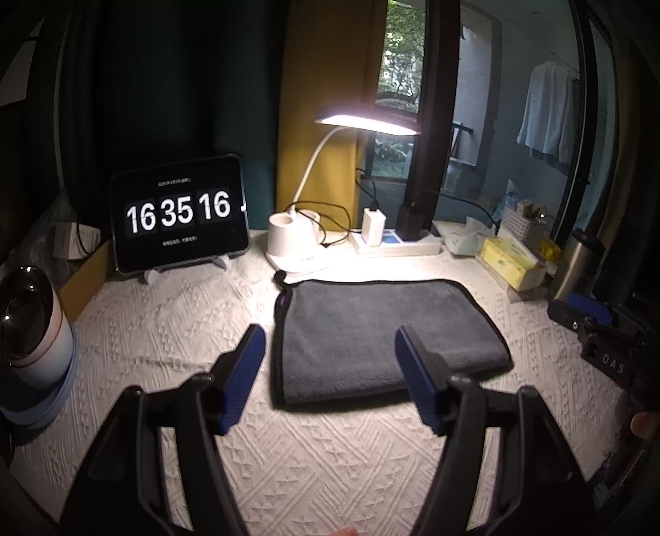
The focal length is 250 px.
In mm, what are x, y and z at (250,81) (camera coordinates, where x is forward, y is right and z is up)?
(323, -129, 308)

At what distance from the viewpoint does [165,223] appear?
1.179ft

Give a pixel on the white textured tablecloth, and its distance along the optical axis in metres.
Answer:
(173,326), 0.282 metres

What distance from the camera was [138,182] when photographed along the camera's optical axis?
32.8 centimetres

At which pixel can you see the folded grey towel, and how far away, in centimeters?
(384,338), 29.5 centimeters

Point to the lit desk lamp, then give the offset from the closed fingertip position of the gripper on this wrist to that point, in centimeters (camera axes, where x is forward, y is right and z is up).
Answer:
(297, 243), offset (29.4, -5.1, 7.2)

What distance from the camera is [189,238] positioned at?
0.381 m

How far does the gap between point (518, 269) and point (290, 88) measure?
0.498m

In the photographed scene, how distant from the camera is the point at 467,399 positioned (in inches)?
2.44

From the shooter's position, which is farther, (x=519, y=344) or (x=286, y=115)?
(x=286, y=115)

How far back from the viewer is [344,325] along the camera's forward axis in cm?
31.0

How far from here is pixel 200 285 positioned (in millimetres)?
350

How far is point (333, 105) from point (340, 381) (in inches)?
15.66

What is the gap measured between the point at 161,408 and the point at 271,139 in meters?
0.445

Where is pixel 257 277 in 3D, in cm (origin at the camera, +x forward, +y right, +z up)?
(38.8, -11.0, -1.8)

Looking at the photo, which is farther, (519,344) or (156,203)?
(156,203)

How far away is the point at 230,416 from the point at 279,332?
0.712 feet

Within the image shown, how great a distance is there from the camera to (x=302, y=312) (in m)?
0.321

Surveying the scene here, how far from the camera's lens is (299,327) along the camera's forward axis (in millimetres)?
299

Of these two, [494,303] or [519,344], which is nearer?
[519,344]
